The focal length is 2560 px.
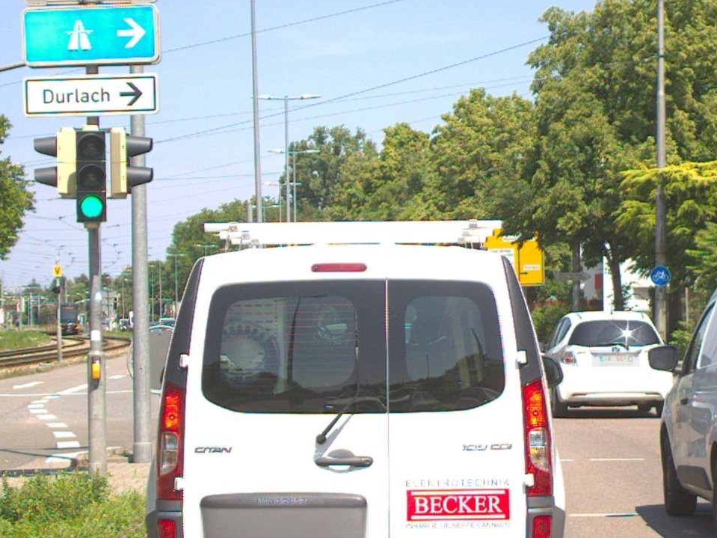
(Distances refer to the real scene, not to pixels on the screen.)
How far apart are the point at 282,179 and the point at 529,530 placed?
1852 inches

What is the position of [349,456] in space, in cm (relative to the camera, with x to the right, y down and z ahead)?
(-4, 74, 1019)

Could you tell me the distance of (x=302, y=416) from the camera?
1021cm

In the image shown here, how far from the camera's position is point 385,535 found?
10132 mm

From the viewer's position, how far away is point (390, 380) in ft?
33.2

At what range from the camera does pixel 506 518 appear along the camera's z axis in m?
10.2

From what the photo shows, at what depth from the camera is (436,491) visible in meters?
10.2

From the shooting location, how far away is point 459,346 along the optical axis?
1036 centimetres

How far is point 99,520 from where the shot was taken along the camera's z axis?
15.6m

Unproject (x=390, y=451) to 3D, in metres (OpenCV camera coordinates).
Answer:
(0.13, 0.72, 10.19)

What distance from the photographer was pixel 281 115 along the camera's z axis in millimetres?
57253

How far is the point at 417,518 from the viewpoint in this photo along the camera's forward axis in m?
10.2

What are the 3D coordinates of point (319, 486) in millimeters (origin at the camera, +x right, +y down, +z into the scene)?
(-156, 860, 10199)

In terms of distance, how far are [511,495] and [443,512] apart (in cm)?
28
